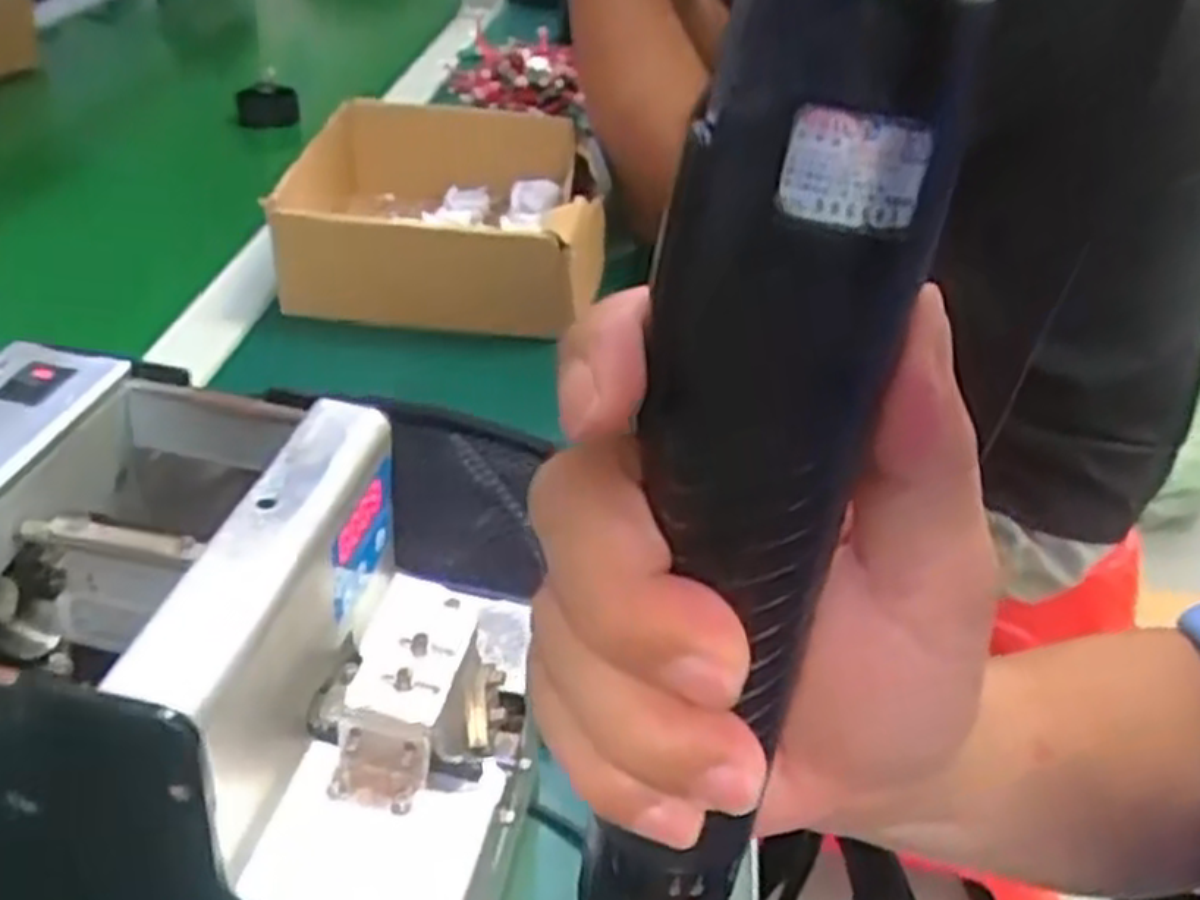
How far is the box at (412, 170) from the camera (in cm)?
72.5
